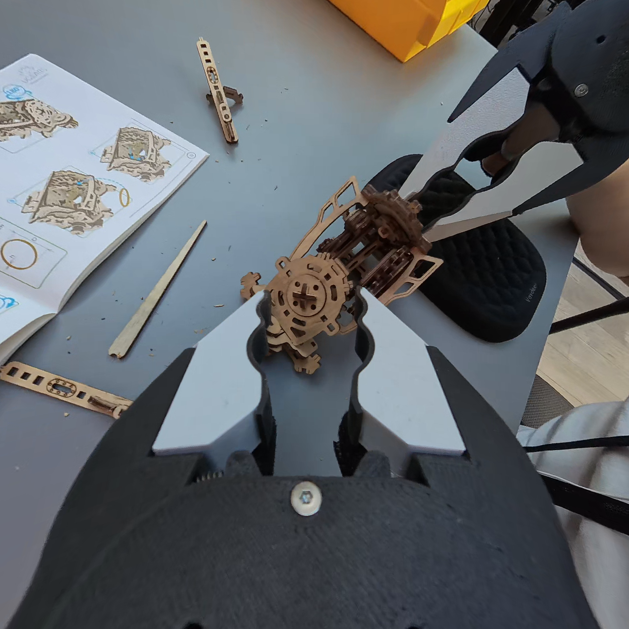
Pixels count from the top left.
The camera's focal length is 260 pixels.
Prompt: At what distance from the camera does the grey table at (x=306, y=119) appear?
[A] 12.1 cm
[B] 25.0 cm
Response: B

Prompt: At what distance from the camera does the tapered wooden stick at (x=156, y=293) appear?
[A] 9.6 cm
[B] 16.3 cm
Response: B

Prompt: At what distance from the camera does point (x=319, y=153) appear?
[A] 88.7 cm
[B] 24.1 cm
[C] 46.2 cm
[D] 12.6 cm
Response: B

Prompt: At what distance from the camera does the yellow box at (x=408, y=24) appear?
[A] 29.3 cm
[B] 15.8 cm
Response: A

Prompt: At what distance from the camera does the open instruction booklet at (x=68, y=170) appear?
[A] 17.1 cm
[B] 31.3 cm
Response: A

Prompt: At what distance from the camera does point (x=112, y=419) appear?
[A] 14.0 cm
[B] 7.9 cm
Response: A

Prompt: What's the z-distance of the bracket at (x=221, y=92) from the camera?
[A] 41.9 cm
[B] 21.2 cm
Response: B

